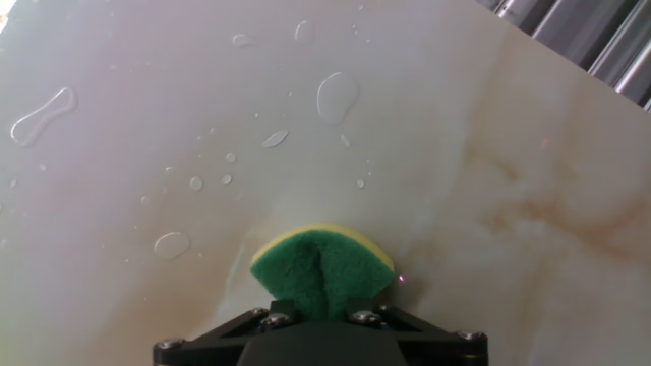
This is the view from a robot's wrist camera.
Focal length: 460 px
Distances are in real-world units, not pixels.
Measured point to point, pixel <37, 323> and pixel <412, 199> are 225 millimeters apart.
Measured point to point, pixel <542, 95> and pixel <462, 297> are 124 millimeters apart.
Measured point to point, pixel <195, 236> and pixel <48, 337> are 101 millimeters apart.
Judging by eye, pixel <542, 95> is 263 millimeters from the camera.
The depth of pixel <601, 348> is 270 millimeters.
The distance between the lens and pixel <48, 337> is 262 millimeters.
